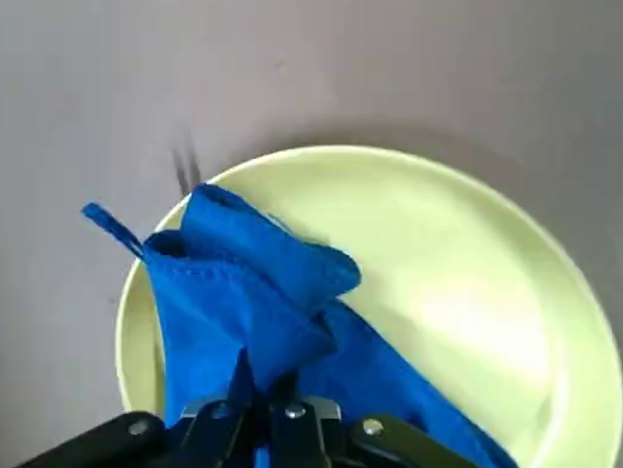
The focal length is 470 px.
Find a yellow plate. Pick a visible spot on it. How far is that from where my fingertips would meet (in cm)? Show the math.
Where the fingertips would meet: at (270, 372), depth ≈ 15.6 cm
Yellow plate: at (469, 288), depth ≈ 16.7 cm
Forward = object depth - fingertip depth = 16.7 - 15.6 = 1.1 cm
Right of the fingertips ≈ 7.1 cm
Down from the fingertips ≈ -2.6 cm
Straight-line distance = sqrt(forward^2 + right^2 + down^2) = sqrt(1.1^2 + 7.1^2 + (-2.6)^2) = 7.6 cm
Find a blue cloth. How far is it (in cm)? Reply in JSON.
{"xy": [239, 284], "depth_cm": 13.4}
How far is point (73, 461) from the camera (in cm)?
9.1
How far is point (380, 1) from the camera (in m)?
0.159
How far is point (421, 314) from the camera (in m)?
0.174
